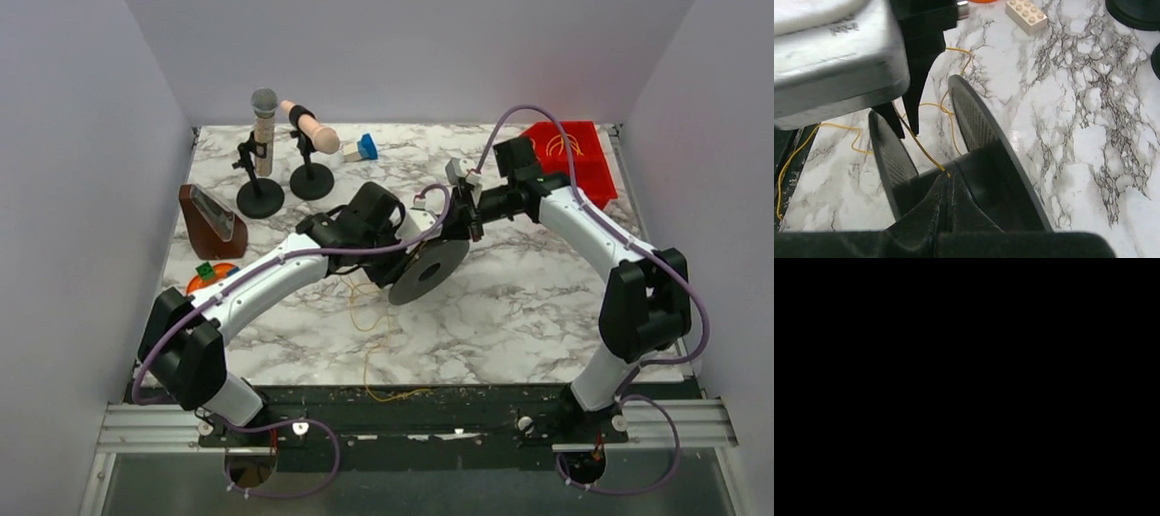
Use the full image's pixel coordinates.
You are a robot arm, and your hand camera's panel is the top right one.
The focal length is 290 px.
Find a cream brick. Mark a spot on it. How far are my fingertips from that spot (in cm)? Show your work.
Where the fingertips would meet: at (950, 182), depth ≈ 14.9 cm
Cream brick: at (1026, 14), depth ≈ 43.0 cm
Forward = object depth - fingertip depth = 43.0 - 14.9 = 28.1 cm
Right of the fingertips ≈ 10.3 cm
Down from the fingertips ≈ -21.4 cm
Total distance = √(forward² + right² + down²) = √(28.1² + 10.3² + (-21.4)²) = 36.8 cm
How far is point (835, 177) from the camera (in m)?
0.362
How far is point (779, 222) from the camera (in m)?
0.343
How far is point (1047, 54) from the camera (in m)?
0.423
